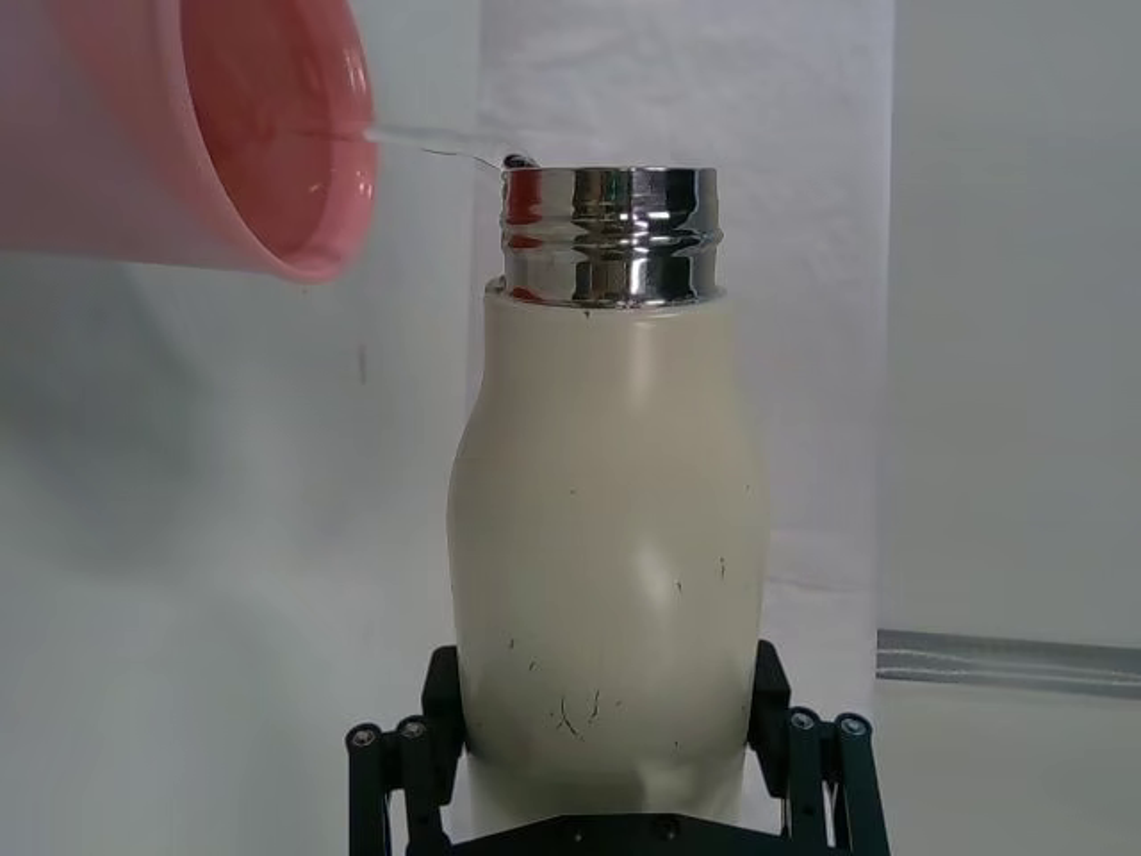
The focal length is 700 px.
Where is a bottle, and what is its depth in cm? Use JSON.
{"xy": [608, 526], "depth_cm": 12.6}
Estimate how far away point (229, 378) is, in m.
0.243
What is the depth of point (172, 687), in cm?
21.7
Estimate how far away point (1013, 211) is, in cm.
70.2
